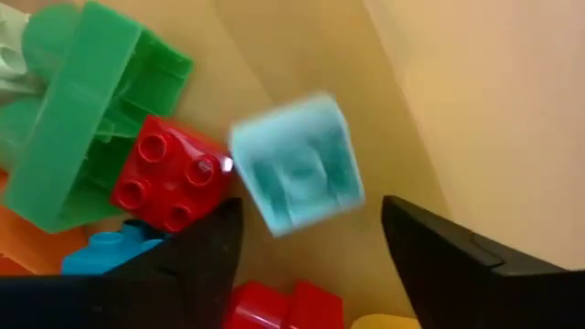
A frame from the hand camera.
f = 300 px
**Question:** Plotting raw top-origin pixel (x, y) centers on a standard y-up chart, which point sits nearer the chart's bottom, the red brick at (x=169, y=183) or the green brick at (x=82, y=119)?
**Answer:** The green brick.

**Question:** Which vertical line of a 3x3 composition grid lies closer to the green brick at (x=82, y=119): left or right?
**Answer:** Left.

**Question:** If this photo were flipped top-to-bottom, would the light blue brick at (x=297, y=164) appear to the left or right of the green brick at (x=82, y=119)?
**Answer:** Right.

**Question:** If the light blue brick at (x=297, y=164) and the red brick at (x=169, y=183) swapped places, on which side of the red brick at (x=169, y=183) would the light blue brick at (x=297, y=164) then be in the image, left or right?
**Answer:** Left.

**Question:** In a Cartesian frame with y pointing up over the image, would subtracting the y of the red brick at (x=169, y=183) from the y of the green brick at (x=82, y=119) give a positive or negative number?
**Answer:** Positive.

